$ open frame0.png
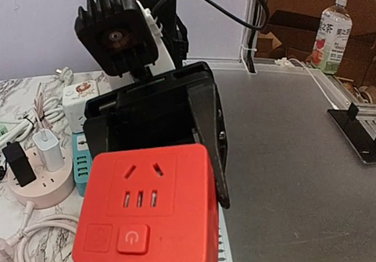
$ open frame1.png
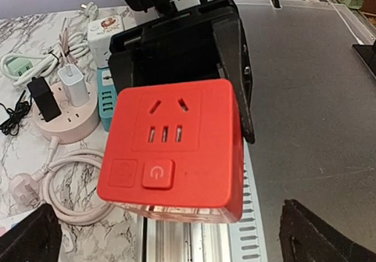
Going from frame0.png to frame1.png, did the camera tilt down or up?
down
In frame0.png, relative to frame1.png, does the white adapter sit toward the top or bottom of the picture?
bottom
